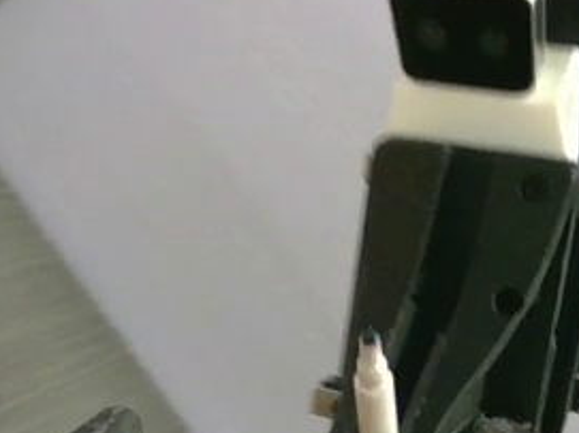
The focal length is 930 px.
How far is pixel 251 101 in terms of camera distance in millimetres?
793

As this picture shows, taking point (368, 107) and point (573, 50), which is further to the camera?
point (368, 107)

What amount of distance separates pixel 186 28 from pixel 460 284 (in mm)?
590

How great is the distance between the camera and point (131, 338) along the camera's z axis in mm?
811

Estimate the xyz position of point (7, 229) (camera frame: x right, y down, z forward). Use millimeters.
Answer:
(-232, 12, 773)

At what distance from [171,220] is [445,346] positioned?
596 mm

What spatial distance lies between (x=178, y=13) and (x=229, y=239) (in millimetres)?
196

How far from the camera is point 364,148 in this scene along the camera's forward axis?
2.524 ft

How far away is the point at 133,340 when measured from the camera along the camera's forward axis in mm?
811

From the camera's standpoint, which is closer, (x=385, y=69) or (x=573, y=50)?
(x=573, y=50)

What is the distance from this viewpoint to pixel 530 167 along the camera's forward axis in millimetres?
250

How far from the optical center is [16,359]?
662 millimetres

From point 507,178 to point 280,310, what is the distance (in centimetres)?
55.1

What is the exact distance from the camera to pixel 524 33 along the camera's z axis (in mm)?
256

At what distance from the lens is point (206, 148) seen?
0.80 metres

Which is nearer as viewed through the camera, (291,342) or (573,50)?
(573,50)

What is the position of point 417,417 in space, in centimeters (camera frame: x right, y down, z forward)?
(3.2, 5.0, 22.3)

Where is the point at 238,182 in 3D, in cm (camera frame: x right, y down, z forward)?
(-4.3, -2.7, 79.7)

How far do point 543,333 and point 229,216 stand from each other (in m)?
0.56

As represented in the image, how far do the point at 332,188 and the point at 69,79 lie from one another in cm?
25.5

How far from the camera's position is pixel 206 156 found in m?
0.80
